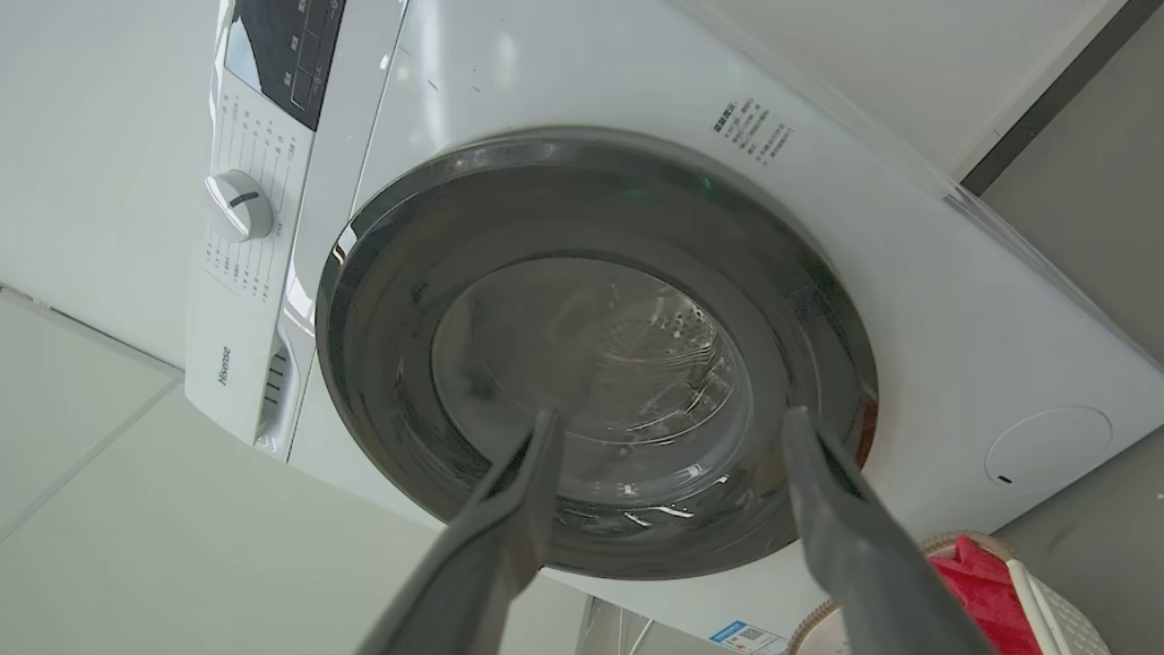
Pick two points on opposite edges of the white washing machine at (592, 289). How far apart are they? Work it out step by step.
True size ~ 81.3 cm
Edge pixels: (212, 104), (1034, 504)
Size in pixels = sqrt((1034 - 212)**2 + (504 - 104)**2) = 914 px
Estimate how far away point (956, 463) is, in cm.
54.3
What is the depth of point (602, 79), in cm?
36.1
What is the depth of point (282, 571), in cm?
94.7
